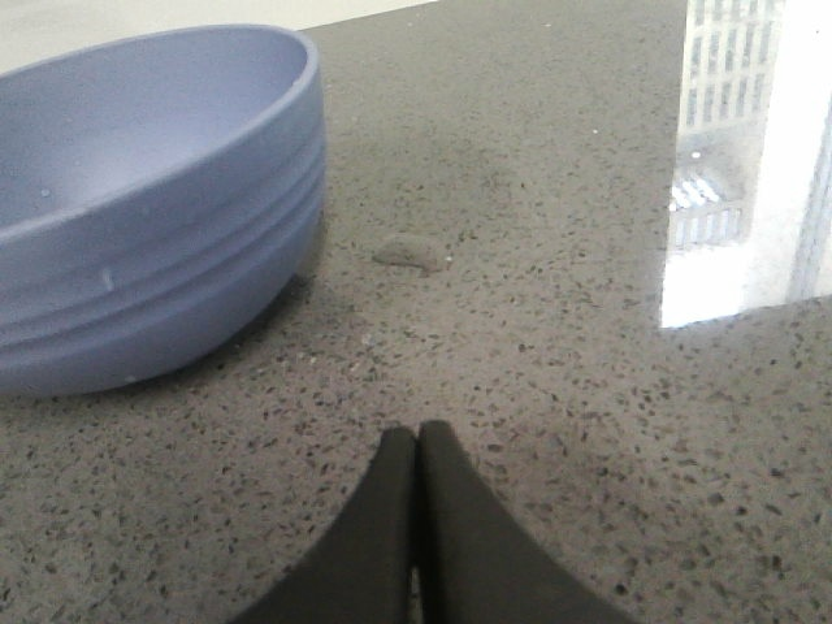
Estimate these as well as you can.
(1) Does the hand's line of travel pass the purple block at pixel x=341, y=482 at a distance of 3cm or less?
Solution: I don't see any purple block in this image.
(2) How far from the tips of my gripper is the lighter blue ribbed bowl at pixel x=150, y=209, in cm? Answer in a sentence.
Solution: From the fingertips, the distance to the lighter blue ribbed bowl at pixel x=150, y=209 comes to 7.6cm.
